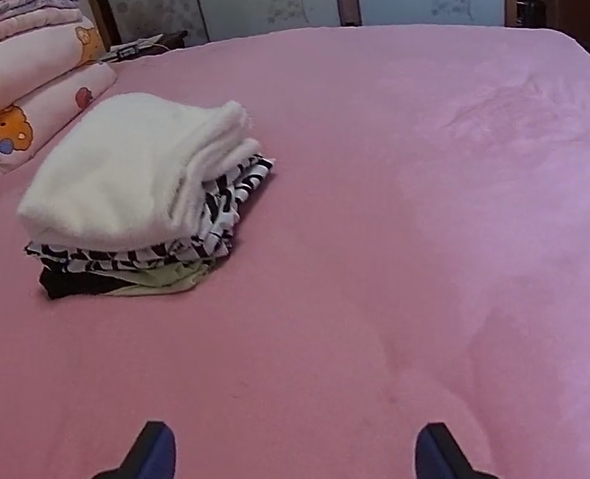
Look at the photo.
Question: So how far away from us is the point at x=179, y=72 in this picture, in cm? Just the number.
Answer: 131.9

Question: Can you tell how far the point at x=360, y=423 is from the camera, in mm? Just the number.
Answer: 361

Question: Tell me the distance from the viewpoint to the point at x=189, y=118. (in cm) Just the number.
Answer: 68.0

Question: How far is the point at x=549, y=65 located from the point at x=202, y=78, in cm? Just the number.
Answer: 92.9

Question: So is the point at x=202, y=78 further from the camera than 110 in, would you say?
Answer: no

